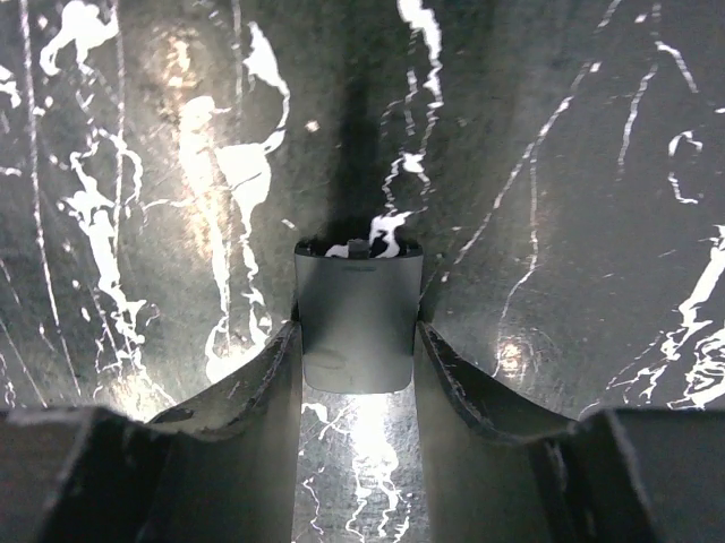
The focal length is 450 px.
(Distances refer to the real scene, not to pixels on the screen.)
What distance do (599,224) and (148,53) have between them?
0.423 ft

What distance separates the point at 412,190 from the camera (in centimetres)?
12.4

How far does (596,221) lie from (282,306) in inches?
3.93

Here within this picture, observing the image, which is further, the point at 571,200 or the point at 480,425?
the point at 571,200

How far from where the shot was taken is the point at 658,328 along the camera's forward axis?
151 mm

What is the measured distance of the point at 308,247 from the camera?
0.134 metres

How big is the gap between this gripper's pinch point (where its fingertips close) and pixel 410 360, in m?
0.020

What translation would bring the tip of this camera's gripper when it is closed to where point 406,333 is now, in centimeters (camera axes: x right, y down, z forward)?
(1.5, -0.1, -0.3)

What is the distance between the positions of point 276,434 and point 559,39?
11.0 centimetres

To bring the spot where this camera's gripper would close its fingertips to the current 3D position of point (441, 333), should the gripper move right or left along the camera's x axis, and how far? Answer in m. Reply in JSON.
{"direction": "right", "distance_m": 0.027}

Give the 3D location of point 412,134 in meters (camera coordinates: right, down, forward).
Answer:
(0.012, -0.037, 0.115)

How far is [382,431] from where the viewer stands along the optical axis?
18.1 cm

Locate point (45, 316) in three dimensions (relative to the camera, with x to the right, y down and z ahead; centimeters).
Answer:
(-10.8, 1.3, 14.8)

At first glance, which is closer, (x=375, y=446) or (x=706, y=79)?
(x=706, y=79)

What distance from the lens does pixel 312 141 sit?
11.7 centimetres

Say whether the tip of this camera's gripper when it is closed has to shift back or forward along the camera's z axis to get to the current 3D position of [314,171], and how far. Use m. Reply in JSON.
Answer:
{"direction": "back", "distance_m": 0.028}

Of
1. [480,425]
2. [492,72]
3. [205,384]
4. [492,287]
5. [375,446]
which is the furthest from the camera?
[375,446]

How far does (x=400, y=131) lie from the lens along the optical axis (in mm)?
115

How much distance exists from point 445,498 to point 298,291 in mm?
75

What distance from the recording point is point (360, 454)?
0.619ft

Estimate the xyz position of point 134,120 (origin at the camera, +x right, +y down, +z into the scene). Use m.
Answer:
(-0.060, -0.040, 0.113)

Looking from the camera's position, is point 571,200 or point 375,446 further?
point 375,446

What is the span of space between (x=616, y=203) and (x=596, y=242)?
13 mm

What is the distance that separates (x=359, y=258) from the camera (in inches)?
5.21

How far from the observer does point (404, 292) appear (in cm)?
13.7

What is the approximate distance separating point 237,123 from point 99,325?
89mm

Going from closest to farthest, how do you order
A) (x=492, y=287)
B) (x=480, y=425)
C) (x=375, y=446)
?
(x=480, y=425), (x=492, y=287), (x=375, y=446)
